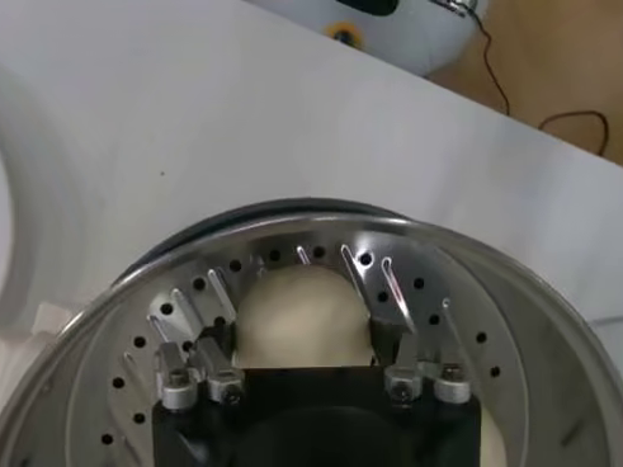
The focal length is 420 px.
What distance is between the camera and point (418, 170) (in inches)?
15.43

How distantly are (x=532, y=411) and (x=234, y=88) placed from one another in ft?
1.077

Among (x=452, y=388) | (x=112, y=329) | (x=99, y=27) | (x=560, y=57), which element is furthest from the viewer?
(x=560, y=57)

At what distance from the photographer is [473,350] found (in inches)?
10.52

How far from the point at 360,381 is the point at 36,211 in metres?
0.333

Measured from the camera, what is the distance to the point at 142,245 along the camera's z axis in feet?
1.209

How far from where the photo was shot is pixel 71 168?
35.1 cm

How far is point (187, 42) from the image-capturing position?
351mm

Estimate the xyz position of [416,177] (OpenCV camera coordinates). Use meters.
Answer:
(0.097, -0.052, 0.392)

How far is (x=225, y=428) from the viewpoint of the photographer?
0.131 metres

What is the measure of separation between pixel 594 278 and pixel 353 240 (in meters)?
0.316

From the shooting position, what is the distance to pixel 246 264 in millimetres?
254

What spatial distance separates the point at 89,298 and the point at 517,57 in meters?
1.085

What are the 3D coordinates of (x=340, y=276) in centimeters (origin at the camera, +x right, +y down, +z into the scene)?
(1.7, 2.6, 25.5)

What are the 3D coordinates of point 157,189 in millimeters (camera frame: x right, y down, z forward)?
(-136, -39, 364)

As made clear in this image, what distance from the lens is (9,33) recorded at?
33.1 cm

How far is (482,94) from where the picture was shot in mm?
1043

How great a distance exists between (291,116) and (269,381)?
0.879ft

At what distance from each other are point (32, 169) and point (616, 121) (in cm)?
128.4

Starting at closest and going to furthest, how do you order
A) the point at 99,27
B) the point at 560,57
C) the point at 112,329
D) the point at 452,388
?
1. the point at 452,388
2. the point at 112,329
3. the point at 99,27
4. the point at 560,57

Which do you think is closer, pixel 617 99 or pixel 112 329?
pixel 112 329

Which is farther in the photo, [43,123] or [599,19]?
[599,19]

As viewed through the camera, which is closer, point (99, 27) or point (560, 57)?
point (99, 27)
